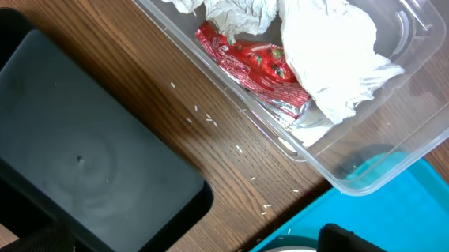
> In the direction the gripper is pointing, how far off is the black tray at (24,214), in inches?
Still 6.3 in.
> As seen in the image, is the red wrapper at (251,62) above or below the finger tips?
In the image, the red wrapper at (251,62) is above the finger tips.
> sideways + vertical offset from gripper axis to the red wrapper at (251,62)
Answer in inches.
You'd move 2.0 in to the right and 1.4 in up.
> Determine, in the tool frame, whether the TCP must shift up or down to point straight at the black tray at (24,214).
In the end effector's frame, the vertical direction toward the black tray at (24,214) is down.
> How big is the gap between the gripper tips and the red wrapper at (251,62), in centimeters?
18.4 cm away.
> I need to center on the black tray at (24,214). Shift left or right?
left
